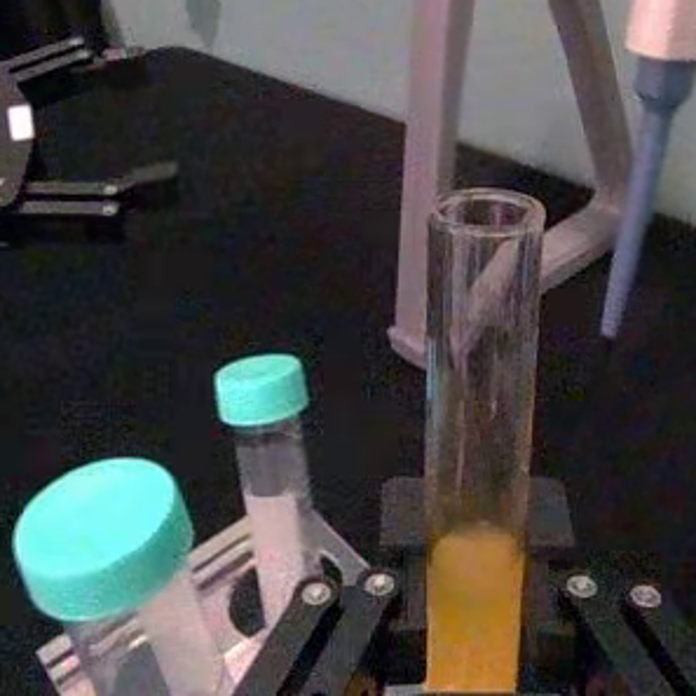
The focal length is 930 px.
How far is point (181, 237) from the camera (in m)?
0.549
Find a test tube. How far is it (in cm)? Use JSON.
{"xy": [474, 500], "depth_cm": 13.6}
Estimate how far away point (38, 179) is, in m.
0.362
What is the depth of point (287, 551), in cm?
22.9
